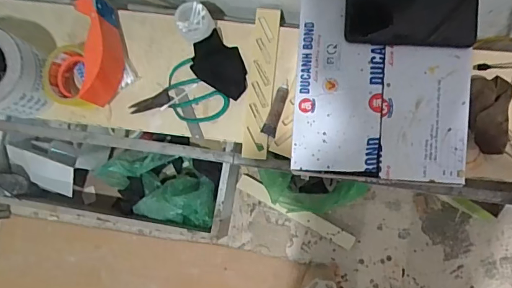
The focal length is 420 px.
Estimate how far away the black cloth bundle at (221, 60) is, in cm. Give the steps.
Opposite edges: (194, 43), (246, 89)
Actual size ≈ 11.5 cm
Size in pixels = √((246 - 194)² + (89 - 43)²) = 69 px
Distance = focal length · actual size / size in pixels = 420 · 11.5 / 69 = 70.0 cm
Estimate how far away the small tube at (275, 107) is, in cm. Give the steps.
Opposite edges: (286, 83), (270, 137)
Actual size ≈ 9.2 cm
Size in pixels = √((286 - 270)² + (137 - 83)²) = 56 px
Distance = focal length · actual size / size in pixels = 420 · 9.2 / 56 = 69.0 cm
